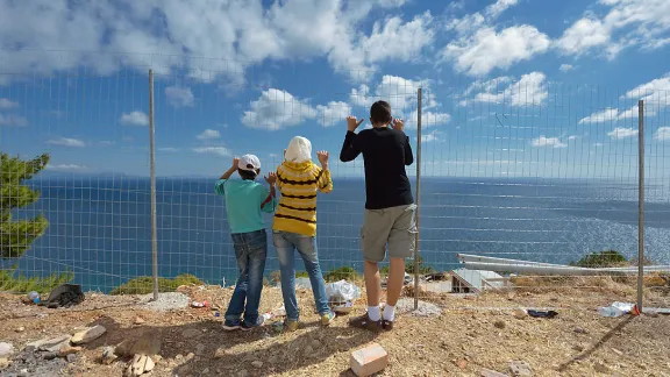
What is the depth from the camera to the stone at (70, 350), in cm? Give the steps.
Opposite edges: (58, 353), (81, 347)
Physical size parallel to the image plane: about 21.8 cm
Size in the image = sqrt((81 - 58)^2 + (353 - 347)^2) = 24 px
Focal length: about 330 px
Distance = focal length * physical size / size in the image = 330 * 21.8 / 24 = 299.8 cm
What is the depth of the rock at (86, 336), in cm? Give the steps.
Opposite edges: (70, 342), (106, 328)
Physical size parallel to the image plane: about 37.0 cm
Size in the image = sqrt((106 - 70)^2 + (342 - 328)^2) = 39 px
Distance = focal length * physical size / size in the image = 330 * 37.0 / 39 = 313.1 cm
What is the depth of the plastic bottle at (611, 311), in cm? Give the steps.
Opposite edges: (597, 311), (625, 312)
Physical size parallel to the image plane: about 33.3 cm
Size in the image = sqrt((625 - 597)^2 + (312 - 311)^2) = 28 px
Distance = focal length * physical size / size in the image = 330 * 33.3 / 28 = 392.5 cm
